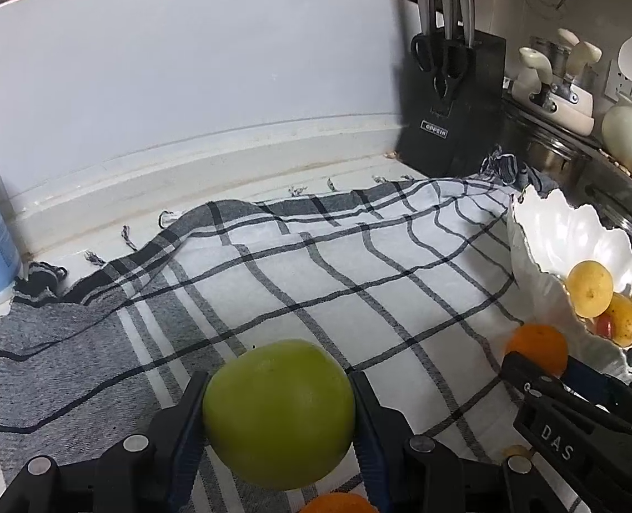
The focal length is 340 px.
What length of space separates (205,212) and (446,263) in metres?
0.231

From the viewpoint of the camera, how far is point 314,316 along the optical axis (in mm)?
242

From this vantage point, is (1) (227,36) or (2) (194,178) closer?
(1) (227,36)

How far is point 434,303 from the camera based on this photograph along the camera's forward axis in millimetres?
268

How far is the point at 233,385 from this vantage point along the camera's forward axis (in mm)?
85

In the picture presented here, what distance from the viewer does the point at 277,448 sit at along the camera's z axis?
0.077m

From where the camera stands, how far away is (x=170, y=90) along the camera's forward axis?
283 millimetres

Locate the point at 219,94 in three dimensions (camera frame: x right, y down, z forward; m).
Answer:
(-0.095, -0.172, 0.318)

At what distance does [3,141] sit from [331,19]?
14.48 inches

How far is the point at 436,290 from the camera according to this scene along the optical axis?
28.0cm

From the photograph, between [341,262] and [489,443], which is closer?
[489,443]

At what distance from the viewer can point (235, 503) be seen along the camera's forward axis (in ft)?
0.444

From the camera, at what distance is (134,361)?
190mm

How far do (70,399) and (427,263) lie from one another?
1.007 ft

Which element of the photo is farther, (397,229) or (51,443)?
(397,229)

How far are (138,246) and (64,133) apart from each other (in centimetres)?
13.3

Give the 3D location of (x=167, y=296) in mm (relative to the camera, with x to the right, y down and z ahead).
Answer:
(-111, 29, 238)
